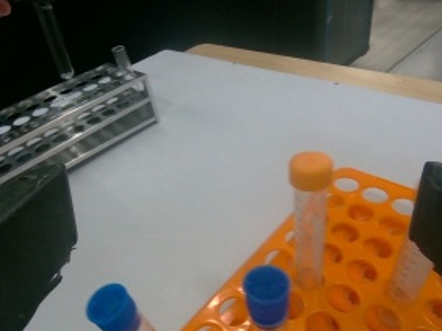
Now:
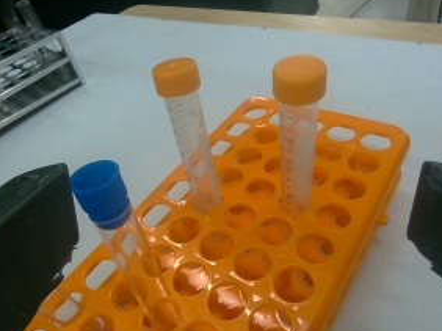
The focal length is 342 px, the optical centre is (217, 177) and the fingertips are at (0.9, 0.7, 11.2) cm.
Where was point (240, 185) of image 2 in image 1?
[340, 264]
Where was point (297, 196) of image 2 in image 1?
[405, 288]
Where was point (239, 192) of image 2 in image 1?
[339, 271]
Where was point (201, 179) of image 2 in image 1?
[303, 253]
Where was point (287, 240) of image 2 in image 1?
out of view
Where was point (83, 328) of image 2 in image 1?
out of view
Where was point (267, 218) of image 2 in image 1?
[372, 305]
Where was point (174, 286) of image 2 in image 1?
out of view
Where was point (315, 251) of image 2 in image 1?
out of view
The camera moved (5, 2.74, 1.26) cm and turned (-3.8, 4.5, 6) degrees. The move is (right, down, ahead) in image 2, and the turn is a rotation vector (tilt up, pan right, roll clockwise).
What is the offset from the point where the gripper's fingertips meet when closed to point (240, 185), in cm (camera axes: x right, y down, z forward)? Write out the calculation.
In image 1: (340, 264)
Lens distortion: small
Corrected for the turn = (340, 264) rotated by (3.8, -4.5, -6) degrees = (316, 227)
Disparity in x = 316 - 240 = 76 px
Pixels from centre = 316 - 217 = 99 px
Depth = (focal length × move right - pixels from centre × move ahead) / disparity = (342 × 5 - 99 × 1.26) / 76 = (1710 - 124.74) / 76 = 1585.26 / 76 = 20.9 cm
Right of the camera = (x - centre x) × depth / focal length = (240 - 217) × 20.9 / 342 = 1.4 cm
Down from the camera = (y - centre y) × depth / focal length = (185 - 177) × 20.9 / 342 = 0.5 cm
Offset = (right, down, depth) - fingertips = (1.4, 0.5, 20.9) - (0.9, 0.7, 11.2) = (0.5, -0.2, 9.7) cm
If I closed now, would that point be between the fingertips? no
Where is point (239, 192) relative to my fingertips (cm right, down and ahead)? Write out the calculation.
In image 1: (339, 271)
Lens distortion: small
Corrected for the turn = (339, 271) rotated by (3.8, -4.5, -6) degrees = (316, 234)
Disparity in x = 316 - 239 = 77 px
Pixels from centre = 316 - 217 = 99 px
Depth = (focal length × move right - pixels from centre × move ahead) / disparity = (342 × 5 - 99 × 1.26) / 77 = (1710 - 124.74) / 77 = 1585.26 / 77 = 20.6 cm
Right of the camera = (x - centre x) × depth / focal length = (239 - 217) × 20.6 / 342 = 1.3 cm
Down from the camera = (y - centre y) × depth / focal length = (192 - 177) × 20.6 / 342 = 0.9 cm
Offset = (right, down, depth) - fingertips = (1.3, 0.9, 20.6) - (0.9, 0.7, 11.2) = (0.4, 0.2, 9.4) cm
If I closed now, would that point be between the fingertips? no
